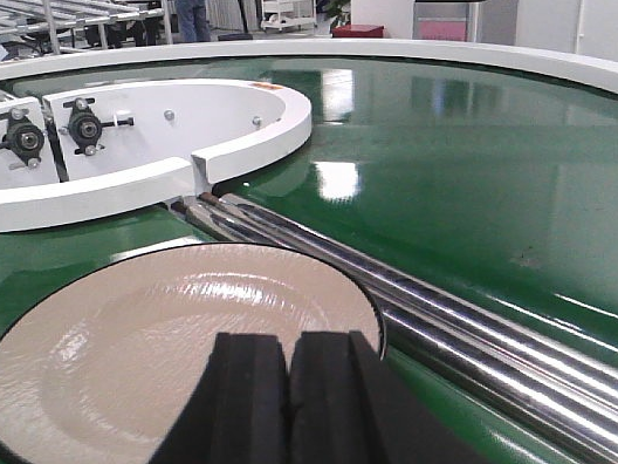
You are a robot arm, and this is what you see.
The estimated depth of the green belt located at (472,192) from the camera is 615 mm.
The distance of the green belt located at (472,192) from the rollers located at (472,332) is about 253 mm.
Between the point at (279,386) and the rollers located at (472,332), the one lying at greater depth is the rollers located at (472,332).
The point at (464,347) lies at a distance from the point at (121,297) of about 229 mm.
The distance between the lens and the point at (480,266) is 473 mm.
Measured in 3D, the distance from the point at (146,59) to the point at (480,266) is 1268 mm.
